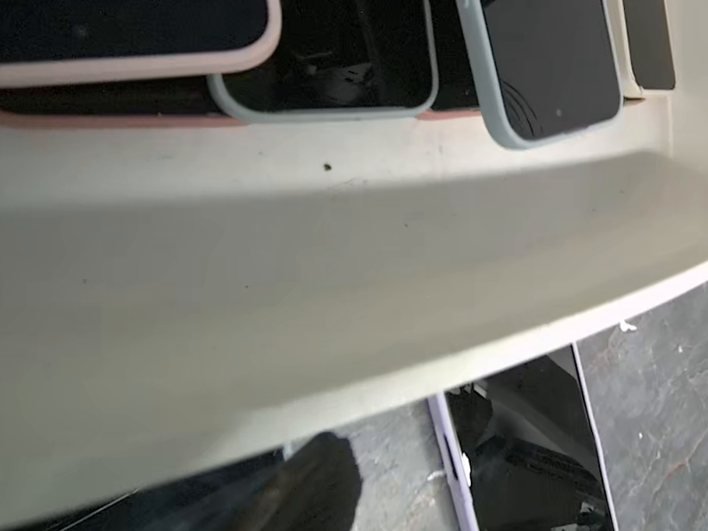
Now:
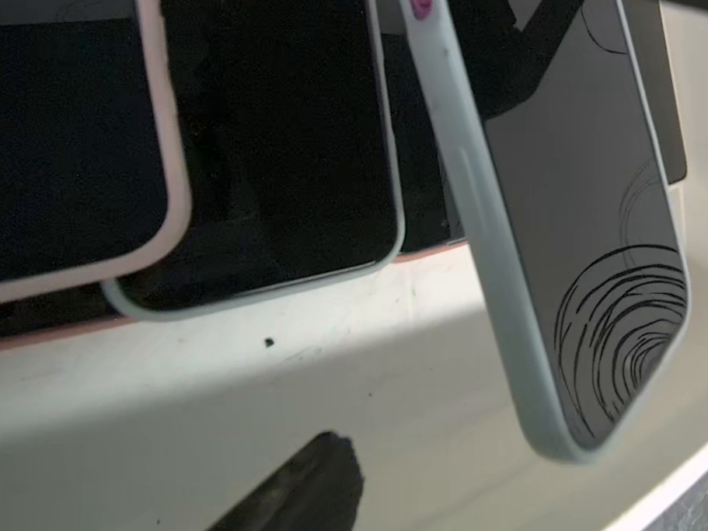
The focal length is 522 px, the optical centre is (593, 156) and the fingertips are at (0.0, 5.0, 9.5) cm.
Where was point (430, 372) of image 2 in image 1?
[453, 218]
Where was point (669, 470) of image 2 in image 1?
[640, 286]
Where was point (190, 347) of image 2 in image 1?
[268, 159]
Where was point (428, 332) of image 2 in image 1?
[452, 185]
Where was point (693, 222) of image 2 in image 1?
[679, 129]
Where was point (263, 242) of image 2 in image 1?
[329, 73]
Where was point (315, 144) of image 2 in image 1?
[369, 3]
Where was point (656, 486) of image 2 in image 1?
[628, 293]
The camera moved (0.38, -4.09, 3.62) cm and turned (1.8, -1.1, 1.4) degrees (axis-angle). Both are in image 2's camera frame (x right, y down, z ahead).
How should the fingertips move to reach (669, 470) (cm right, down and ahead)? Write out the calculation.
Same point in image 1: (640, 286)
Lens distortion: small
With the camera's turn undone = (640, 286) rotated by (-1.8, 1.1, -1.4) degrees = (654, 303)
Parallax in y = 303 - 470 = -167 px
Pixels from centre = 303 - 156 = 147 px
Depth = (focal length * move down - pixels from centre * move ahead) / parallax = (522 * (-4.09) - 147 * 3.62) / (-167) = (-2134.98 - 532.14) / (-167) = -2667.12 / (-167) = 16.0 cm
Right of the camera ~ 2.3 cm
Down from the camera ~ 9.1 cm
Offset = (right, down, depth) - fingertips = (2.3, 9.1, 16.0) - (0.0, 5.0, 9.5) = (2.3, 4.1, 6.5) cm
Is that point where the fingertips would close? no
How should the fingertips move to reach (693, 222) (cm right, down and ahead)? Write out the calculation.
Same point in image 1: (679, 129)
Lens distortion: small, but non-square pixels can throw off triangulation
Depth ~ 29.5 cm
Right of the camera ~ 5.7 cm
Down from the camera ~ 3.5 cm
Offset = (right, down, depth) - fingertips = (5.7, 3.5, 29.5) - (0.0, 5.0, 9.5) = (5.7, -1.5, 20.0) cm
Is that point where the fingertips would close? no
